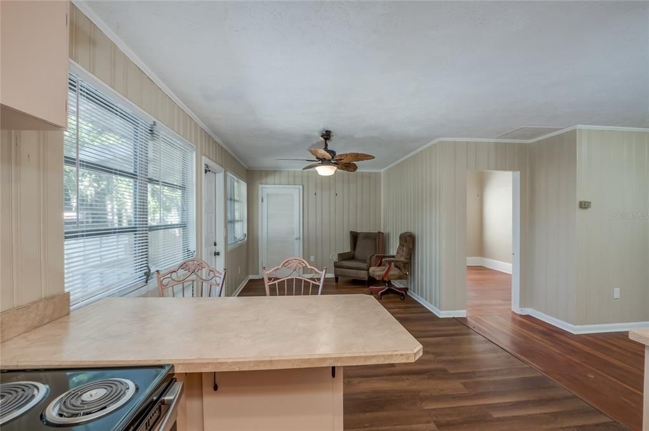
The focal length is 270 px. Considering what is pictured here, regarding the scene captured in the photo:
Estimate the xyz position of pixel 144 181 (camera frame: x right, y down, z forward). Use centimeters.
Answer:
(-134, -25, 202)

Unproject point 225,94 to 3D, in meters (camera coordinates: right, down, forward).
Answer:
(-0.88, -1.07, 2.40)

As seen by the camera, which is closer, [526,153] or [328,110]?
[328,110]

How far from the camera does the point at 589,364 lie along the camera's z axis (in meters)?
2.60

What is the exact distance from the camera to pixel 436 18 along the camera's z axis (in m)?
1.46

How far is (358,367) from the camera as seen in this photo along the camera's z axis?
2623mm

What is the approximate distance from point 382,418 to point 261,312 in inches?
51.3

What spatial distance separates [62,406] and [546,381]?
125 inches

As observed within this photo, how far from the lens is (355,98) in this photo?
2479 millimetres

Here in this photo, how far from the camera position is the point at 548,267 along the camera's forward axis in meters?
3.60

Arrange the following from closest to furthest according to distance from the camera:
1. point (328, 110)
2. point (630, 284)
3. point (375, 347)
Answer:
point (375, 347) → point (328, 110) → point (630, 284)

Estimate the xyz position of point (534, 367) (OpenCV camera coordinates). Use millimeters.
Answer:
(1965, 1422, 2535)

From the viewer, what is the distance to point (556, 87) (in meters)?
2.26

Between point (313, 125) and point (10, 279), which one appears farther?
point (313, 125)

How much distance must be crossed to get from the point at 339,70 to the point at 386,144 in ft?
7.68

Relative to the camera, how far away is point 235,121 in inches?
122

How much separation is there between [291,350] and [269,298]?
69cm

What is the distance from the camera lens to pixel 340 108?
107 inches

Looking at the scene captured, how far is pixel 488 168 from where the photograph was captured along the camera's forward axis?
390cm

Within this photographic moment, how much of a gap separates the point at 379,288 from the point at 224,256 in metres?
2.73

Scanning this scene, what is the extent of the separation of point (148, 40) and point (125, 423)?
6.48 feet

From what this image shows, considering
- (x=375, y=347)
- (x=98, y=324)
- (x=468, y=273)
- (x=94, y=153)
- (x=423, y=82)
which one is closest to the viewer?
(x=375, y=347)
